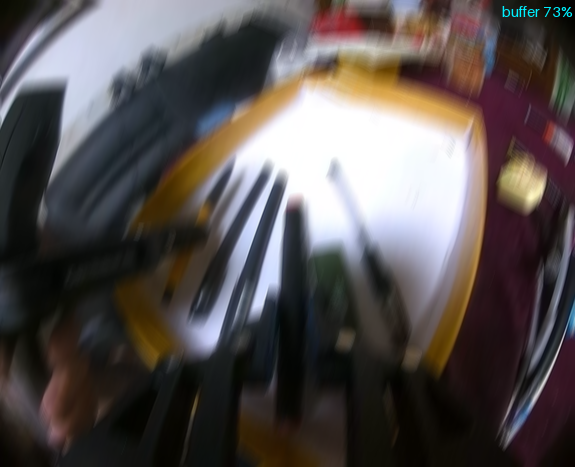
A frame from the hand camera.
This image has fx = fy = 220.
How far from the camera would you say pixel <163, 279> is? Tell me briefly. 15.8cm, roughly.
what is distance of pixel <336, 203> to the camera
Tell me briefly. Approximately 15.8cm.
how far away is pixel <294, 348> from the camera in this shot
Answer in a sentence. It's about 10.1cm away.
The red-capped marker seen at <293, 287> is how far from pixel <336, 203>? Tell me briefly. ~7.3cm
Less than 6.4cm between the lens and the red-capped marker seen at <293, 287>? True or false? false
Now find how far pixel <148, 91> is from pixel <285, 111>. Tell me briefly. 91.6cm or so.
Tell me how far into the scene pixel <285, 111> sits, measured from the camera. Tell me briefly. Depth: 23.3cm.
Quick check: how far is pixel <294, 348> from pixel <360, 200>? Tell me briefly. 11.2cm
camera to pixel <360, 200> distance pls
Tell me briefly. Maybe 15.5cm.
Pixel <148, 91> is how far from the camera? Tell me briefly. Estimated at 65.9cm.
